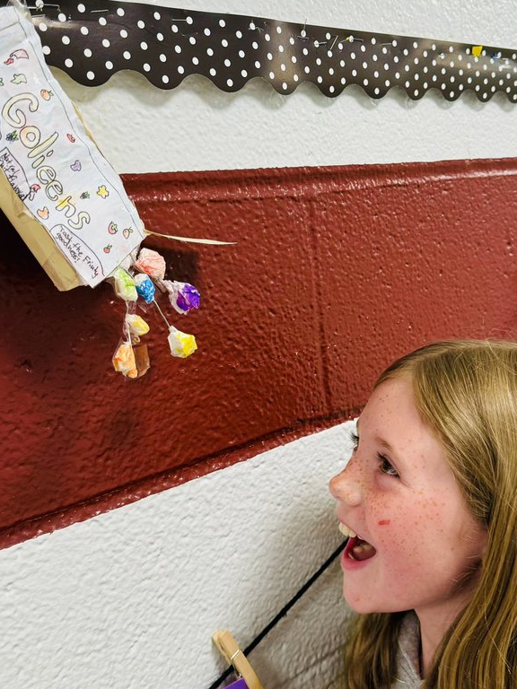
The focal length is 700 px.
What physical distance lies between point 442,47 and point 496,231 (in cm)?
30

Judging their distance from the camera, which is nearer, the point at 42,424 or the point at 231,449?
the point at 42,424

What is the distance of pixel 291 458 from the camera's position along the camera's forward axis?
2.83 feet

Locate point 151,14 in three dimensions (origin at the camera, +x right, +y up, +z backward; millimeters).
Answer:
(-101, 313, -664)

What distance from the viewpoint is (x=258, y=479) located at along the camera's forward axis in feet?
2.72

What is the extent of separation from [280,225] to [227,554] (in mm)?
381

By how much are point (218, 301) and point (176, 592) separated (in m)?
0.31

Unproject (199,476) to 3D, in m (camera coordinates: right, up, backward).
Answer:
(-0.06, -0.14, -0.77)

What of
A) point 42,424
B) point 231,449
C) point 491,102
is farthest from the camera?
point 491,102

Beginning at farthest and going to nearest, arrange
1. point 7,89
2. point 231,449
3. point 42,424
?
point 231,449, point 42,424, point 7,89

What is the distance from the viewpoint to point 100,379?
689mm

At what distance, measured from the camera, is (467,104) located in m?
0.99

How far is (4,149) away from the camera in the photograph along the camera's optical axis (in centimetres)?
54

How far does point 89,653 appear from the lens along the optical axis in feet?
2.33

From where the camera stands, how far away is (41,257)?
22.8 inches

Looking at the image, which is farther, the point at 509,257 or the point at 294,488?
the point at 509,257

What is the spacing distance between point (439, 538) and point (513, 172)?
64cm

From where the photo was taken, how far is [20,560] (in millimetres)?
656

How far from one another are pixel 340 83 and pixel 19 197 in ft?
1.43

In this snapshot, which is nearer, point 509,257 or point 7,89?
point 7,89

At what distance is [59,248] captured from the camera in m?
0.57

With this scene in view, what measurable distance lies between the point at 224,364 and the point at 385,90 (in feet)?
1.33

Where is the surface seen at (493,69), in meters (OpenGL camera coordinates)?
(0.35, 0.41, -1.01)
